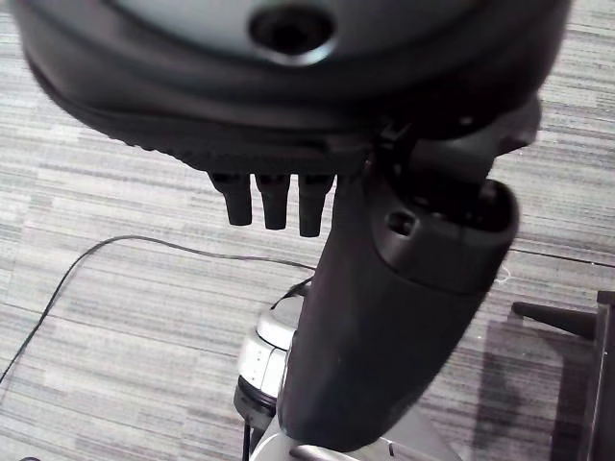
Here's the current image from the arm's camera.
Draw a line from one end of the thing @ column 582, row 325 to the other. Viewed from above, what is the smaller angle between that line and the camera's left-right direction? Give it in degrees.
14
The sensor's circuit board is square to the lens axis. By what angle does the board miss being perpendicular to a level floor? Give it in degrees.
81
